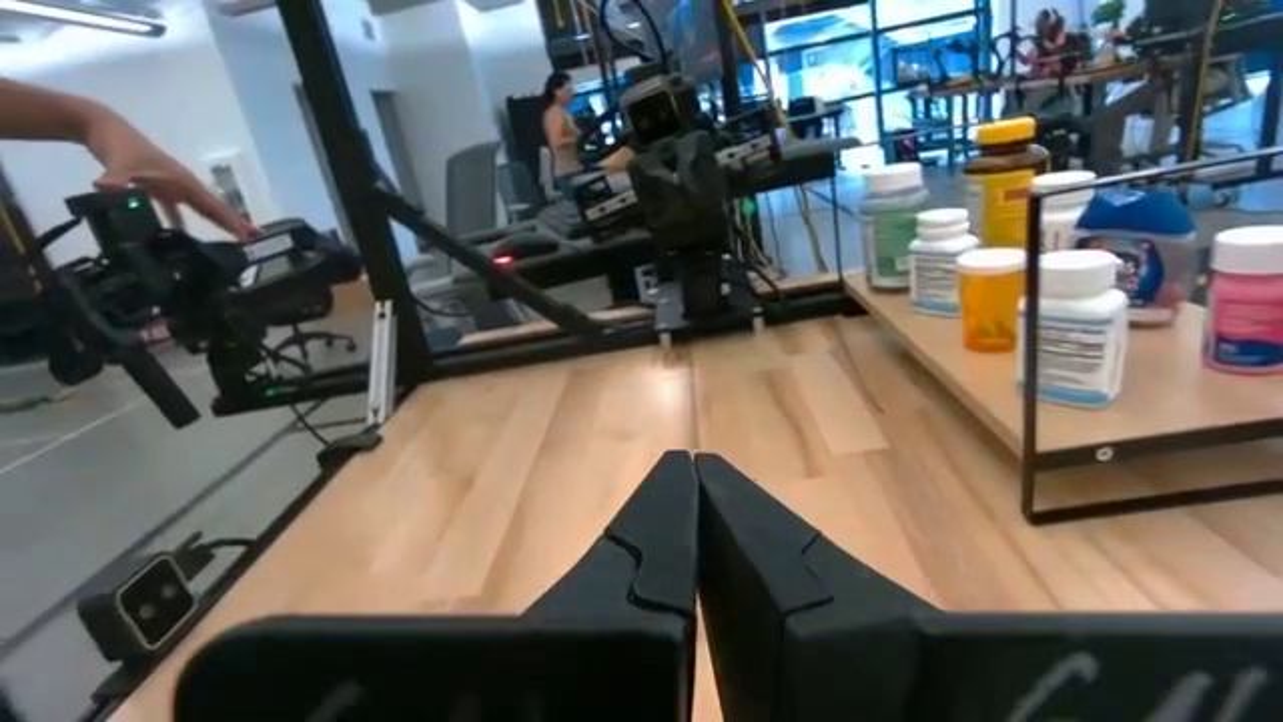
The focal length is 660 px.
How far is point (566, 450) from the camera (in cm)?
55.4
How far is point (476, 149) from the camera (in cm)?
192.8
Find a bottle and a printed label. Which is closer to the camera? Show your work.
Bottle: pixel (943, 241), depth ≈ 53.0 cm
Printed label: pixel (889, 229), depth ≈ 61.0 cm
Depths: 53.0 < 61.0
Closer: bottle
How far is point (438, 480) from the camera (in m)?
0.547
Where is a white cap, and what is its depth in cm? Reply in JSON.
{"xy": [1245, 247], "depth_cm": 35.5}
